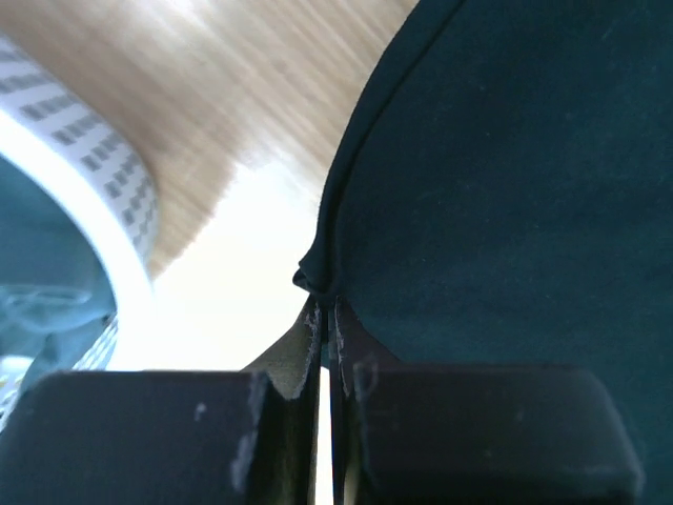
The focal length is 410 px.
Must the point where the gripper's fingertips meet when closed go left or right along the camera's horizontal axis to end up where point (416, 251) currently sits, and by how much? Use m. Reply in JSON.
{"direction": "right", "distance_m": 0.045}

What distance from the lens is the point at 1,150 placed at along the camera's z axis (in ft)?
0.379

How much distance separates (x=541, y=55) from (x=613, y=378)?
0.693 feet

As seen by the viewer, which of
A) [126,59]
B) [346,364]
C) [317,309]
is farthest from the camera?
[126,59]

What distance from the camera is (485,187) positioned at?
211 mm

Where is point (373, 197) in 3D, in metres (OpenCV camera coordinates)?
(0.018, -0.028, 0.204)

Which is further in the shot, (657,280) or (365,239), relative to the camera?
(657,280)

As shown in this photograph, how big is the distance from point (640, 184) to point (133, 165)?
0.254 meters

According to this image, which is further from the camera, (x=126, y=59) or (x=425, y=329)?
(x=425, y=329)

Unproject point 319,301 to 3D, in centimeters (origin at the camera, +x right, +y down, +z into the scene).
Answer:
(-0.6, 1.6, 13.9)

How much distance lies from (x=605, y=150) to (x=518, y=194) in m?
0.047

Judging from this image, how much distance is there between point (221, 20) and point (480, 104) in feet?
0.402

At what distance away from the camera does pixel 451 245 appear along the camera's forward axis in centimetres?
22.2

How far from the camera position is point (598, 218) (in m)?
0.226

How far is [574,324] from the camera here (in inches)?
10.00

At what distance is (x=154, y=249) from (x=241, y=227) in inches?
2.08

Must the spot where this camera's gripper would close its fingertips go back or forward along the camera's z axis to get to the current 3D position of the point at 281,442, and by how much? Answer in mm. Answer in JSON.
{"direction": "back", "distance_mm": 103}

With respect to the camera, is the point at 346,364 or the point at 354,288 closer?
the point at 346,364

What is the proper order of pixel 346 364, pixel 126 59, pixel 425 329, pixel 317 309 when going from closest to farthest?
1. pixel 346 364
2. pixel 317 309
3. pixel 126 59
4. pixel 425 329

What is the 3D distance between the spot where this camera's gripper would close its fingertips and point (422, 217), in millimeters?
88

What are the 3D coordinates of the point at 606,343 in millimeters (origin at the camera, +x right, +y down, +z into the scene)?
(170, 56, 259)

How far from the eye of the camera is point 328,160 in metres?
0.210

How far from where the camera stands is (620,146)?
8.14 inches

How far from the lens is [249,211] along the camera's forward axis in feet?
0.734

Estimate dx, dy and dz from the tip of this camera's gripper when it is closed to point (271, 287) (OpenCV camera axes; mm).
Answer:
(-36, 2, 99)

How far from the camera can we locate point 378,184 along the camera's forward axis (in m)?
0.203

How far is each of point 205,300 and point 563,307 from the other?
0.217m
